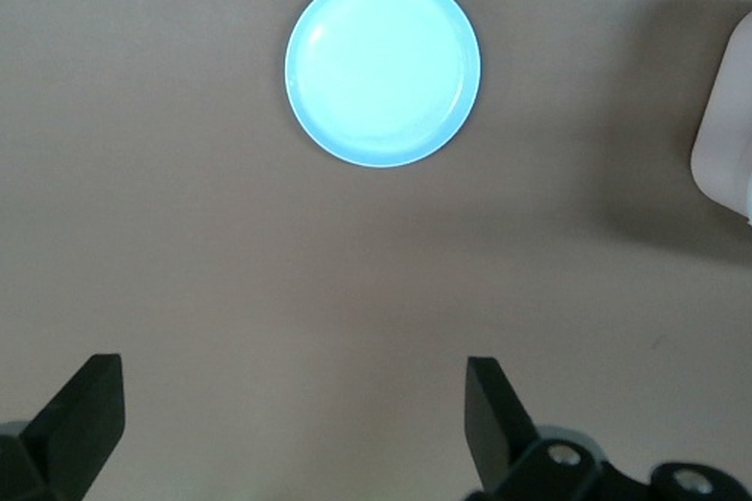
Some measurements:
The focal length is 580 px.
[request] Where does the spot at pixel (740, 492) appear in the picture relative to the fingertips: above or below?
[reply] In the picture, the spot at pixel (740, 492) is below the fingertips.
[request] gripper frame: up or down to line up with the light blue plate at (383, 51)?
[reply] It's up in the gripper's frame.
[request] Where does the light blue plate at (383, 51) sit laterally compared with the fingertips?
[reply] I'd say 0.06 m right.
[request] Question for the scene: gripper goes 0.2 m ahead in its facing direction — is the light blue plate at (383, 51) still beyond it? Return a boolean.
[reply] true
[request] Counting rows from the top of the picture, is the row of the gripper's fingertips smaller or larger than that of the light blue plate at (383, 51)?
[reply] The row number is larger for the gripper's fingertips.
